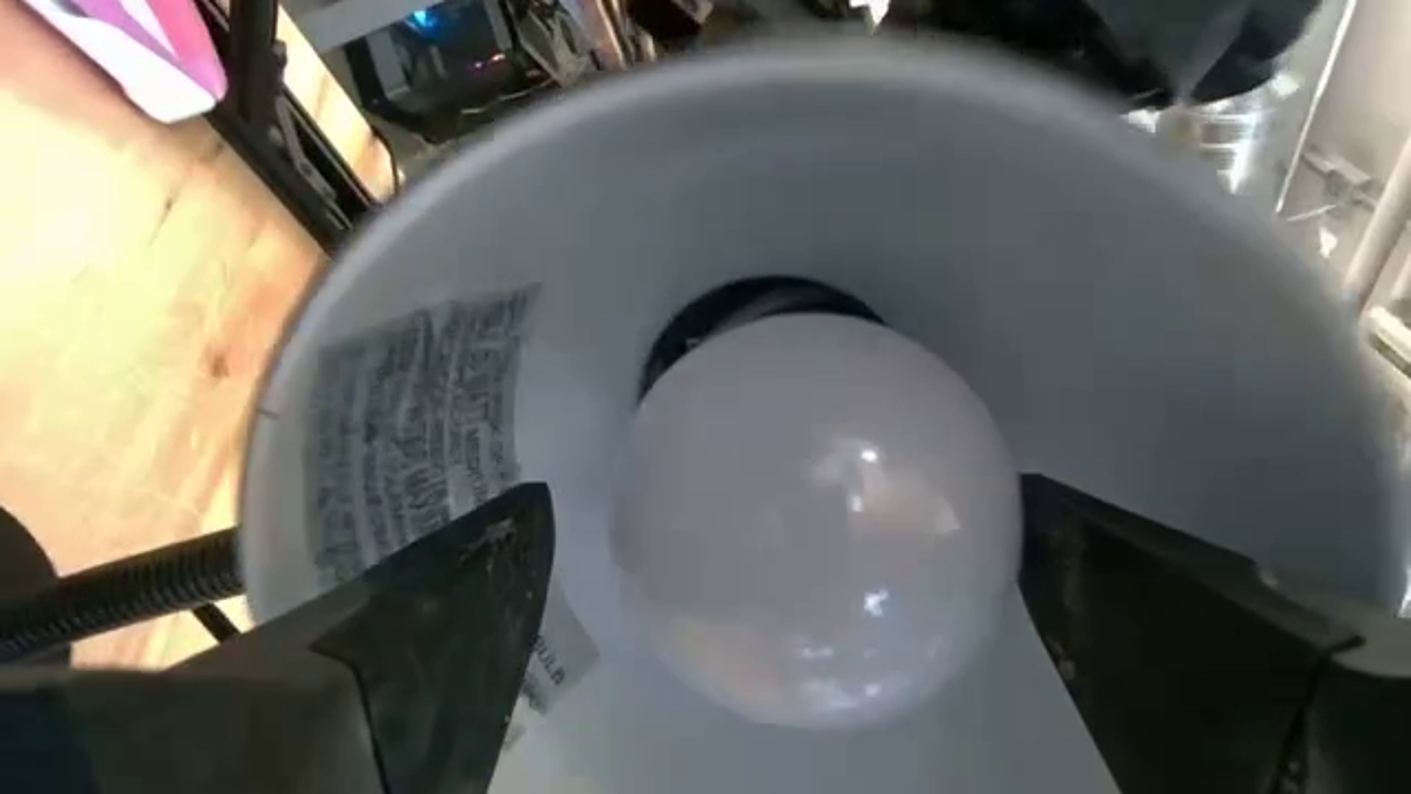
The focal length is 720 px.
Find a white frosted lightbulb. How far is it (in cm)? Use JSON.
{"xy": [816, 530], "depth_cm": 8.9}
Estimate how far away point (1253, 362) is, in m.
0.078
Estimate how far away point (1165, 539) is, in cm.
8.3
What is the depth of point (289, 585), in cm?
9.4
